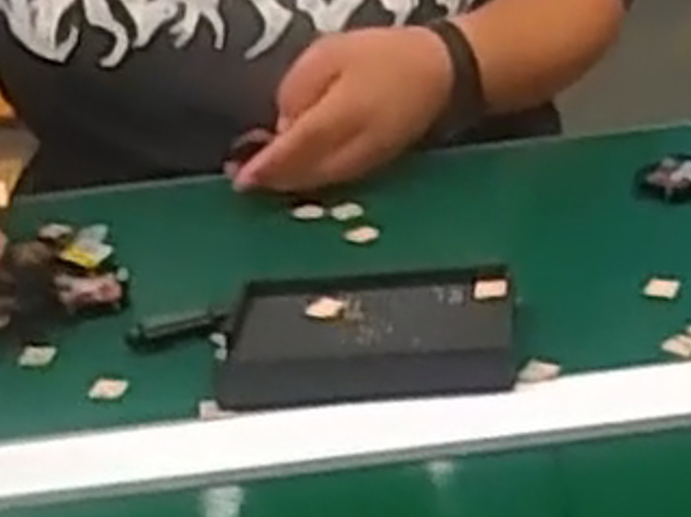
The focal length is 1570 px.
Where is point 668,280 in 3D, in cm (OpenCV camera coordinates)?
(16.2, 1.1, 77.8)

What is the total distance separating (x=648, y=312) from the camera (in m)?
0.755

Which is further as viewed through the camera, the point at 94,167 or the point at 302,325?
the point at 94,167

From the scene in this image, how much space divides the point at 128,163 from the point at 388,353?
16.21 inches

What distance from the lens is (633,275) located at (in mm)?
791

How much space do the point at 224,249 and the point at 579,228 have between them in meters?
0.197

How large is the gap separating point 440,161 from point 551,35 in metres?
0.224

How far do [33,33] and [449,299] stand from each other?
1.375 ft

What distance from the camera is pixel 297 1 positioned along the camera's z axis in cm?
102.1

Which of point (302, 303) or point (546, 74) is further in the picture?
point (546, 74)

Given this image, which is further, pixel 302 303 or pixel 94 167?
pixel 94 167

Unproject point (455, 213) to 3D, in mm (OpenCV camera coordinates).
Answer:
(63, -26, 894)

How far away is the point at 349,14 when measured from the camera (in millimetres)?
1022

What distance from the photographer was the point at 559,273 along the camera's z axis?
0.808 meters

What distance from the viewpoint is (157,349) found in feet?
2.535

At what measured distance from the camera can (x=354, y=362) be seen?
2.392 feet

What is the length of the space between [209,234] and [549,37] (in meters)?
0.360

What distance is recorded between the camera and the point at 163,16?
103.3 cm

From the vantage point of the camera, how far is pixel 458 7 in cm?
104.6

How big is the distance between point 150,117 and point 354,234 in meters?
0.240

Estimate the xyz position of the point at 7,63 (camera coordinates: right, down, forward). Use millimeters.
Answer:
(-228, -133, 1079)
